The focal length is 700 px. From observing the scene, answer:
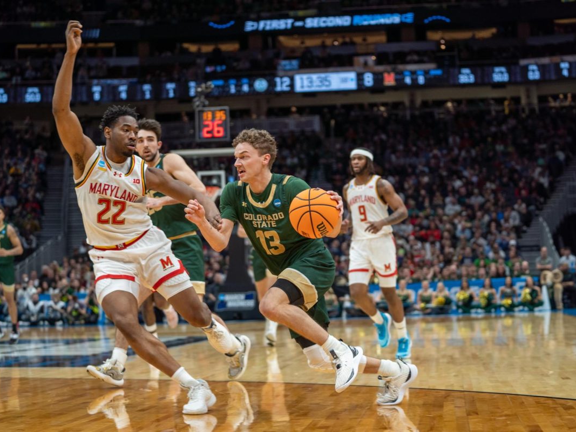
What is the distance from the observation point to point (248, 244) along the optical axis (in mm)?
16807

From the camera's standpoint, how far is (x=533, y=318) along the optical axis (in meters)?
14.5

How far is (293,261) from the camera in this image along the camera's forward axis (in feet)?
17.4

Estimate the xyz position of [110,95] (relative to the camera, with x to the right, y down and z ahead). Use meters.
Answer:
(-7.77, -5.25, 30.43)

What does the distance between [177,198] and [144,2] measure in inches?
1315

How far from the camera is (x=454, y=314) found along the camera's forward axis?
1767cm

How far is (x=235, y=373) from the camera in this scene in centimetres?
652

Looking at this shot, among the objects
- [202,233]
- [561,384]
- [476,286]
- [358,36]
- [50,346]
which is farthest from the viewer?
[358,36]

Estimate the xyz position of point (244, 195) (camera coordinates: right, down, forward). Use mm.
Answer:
(-340, -157, 5420)

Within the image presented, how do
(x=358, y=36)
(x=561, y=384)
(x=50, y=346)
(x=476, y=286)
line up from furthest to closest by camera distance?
(x=358, y=36), (x=476, y=286), (x=50, y=346), (x=561, y=384)

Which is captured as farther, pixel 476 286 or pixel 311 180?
pixel 311 180

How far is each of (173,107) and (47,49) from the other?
25.9ft

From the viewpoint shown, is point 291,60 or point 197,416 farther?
point 291,60

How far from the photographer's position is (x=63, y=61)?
4.96 metres

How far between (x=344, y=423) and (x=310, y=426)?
0.83 feet

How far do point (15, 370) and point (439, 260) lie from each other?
1437cm

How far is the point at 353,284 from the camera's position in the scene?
875 centimetres

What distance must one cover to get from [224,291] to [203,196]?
1202cm

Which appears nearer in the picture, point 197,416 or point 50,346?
point 197,416

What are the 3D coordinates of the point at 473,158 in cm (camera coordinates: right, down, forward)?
(736, -228, 2767)

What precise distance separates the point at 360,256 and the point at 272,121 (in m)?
22.4

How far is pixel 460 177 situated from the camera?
2623 centimetres

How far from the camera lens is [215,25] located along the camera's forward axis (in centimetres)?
3388
